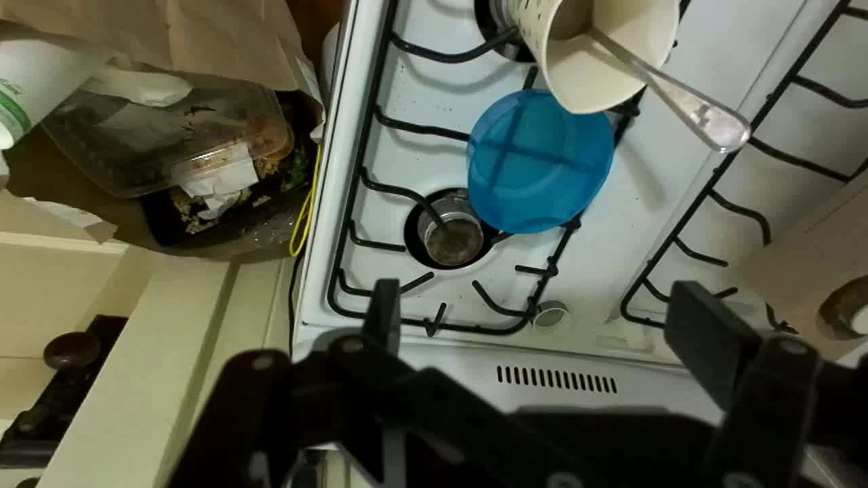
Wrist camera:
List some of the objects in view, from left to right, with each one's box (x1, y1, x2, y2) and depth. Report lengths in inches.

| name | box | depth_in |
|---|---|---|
| white paper cup | [0, 22, 111, 149] | 15.3 |
| brown paper bag | [0, 0, 322, 259] | 17.0 |
| clear plastic container | [43, 75, 294, 198] | 22.9 |
| crumpled white napkin | [180, 142, 258, 220] | 24.8 |
| white gas stove | [294, 0, 831, 362] | 17.1 |
| blue plastic lid | [467, 90, 614, 234] | 17.2 |
| white paper cup | [509, 0, 679, 114] | 14.5 |
| small metal cap | [532, 300, 570, 333] | 22.7 |
| metal spoon | [574, 1, 751, 154] | 13.1 |
| brown paper bag | [738, 172, 868, 359] | 18.5 |

